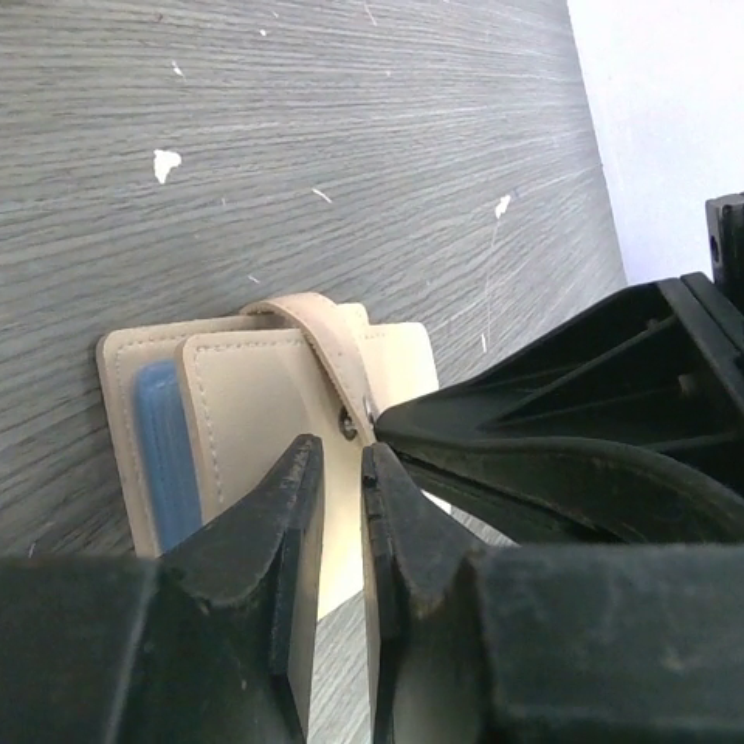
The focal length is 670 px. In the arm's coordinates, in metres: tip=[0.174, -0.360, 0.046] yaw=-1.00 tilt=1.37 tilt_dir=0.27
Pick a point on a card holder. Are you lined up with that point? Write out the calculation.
Card holder: pixel (236, 403)
Spot straight below the gripper: (339, 456)
Gap right in the picture ≈ -0.022 m
Gap up in the picture ≈ 0.008 m
Picture right, in the arm's axes = (cos(yaw), sin(yaw)) = (cos(-1.00), sin(-1.00)) = (0.540, -0.841)
Picture up, in the arm's axes = (-sin(yaw), cos(yaw)) = (0.841, 0.540)
Move = gap right × picture right + gap up × picture up = -0.022 × (0.540, -0.841) + 0.008 × (0.841, 0.540) = (-0.005, 0.023) m
New position = tip + move = (0.174, -0.360) + (-0.005, 0.023) = (0.169, -0.337) m
Length of the move = √((-0.005)² + 0.023²) = 0.024 m
Lined up (within 0.02 m)? 0.024 ≥ 0.02, so no
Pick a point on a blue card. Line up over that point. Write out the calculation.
Blue card: pixel (163, 450)
Spot straight below the gripper: (339, 456)
Gap right in the picture ≈ -0.029 m
Gap up in the picture ≈ -0.001 m
Picture right, in the arm's axes = (cos(yaw), sin(yaw)) = (cos(-1.00), sin(-1.00)) = (0.540, -0.841)
Picture up, in the arm's axes = (-sin(yaw), cos(yaw)) = (0.841, 0.540)
Move = gap right × picture right + gap up × picture up = -0.029 × (0.540, -0.841) + (-0.001) × (0.841, 0.540) = (-0.017, 0.024) m
New position = tip + move = (0.174, -0.360) + (-0.017, 0.024) = (0.157, -0.336) m
Length of the move = √((-0.017)² + 0.024²) = 0.029 m
Lined up before moving (within 0.02 m)? 0.029 ≥ 0.02, so no
